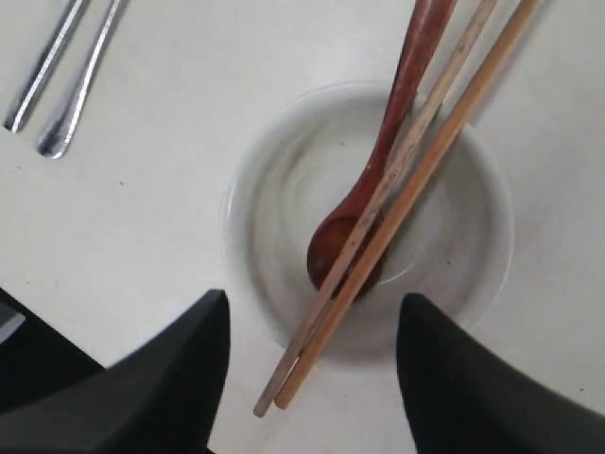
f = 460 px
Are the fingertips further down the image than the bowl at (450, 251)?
Yes.

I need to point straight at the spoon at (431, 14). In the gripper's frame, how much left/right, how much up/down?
Move the gripper 4.8 centimeters right and 8.0 centimeters up.

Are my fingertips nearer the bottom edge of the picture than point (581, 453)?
No.

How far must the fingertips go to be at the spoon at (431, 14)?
About 12.7 centimeters.

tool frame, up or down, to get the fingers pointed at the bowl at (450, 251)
In the end effector's frame, the vertical direction toward the bowl at (450, 251) is down.

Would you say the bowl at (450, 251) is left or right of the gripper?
Should be right.

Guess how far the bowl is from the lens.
Close to 23.6 centimeters.

